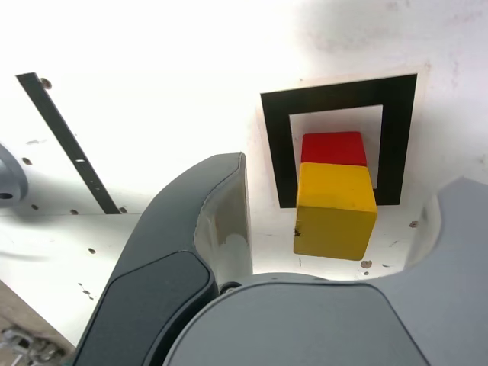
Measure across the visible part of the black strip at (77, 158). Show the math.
Physical size ≈ 14.8 cm
Endpoints: (25, 74), (111, 213)
Size in pixels = √((111 − 25)² + (213 − 74)²) = 163 px
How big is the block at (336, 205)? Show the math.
Physical size ≈ 5.5 cm
Endpoints: (333, 257), (339, 165)
Size in pixels = √((339 − 333)² + (257 − 165)²) = 92 px
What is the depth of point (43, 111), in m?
0.25
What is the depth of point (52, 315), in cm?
52.7
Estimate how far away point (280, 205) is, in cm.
26.4
